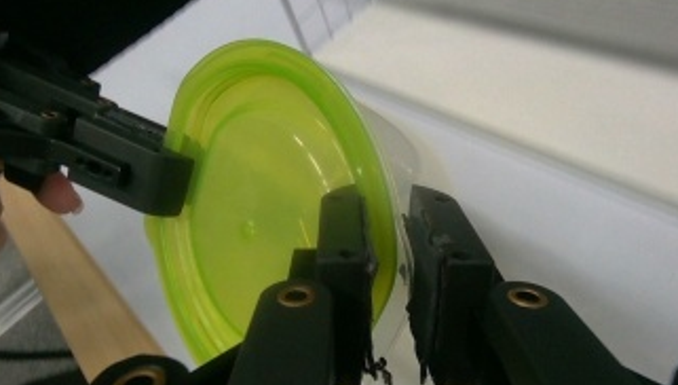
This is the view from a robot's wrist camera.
Who is nearer to the camera, the spot at (503,189) or the spot at (51,227)?
the spot at (503,189)
Of the spot at (649,136) and the spot at (129,100), which has the smaller depth?
the spot at (649,136)
Order the spot at (39,221) and the spot at (444,305) by distance to the camera: which is closest?
the spot at (444,305)
distance camera the spot at (55,199)
about 0.189 m
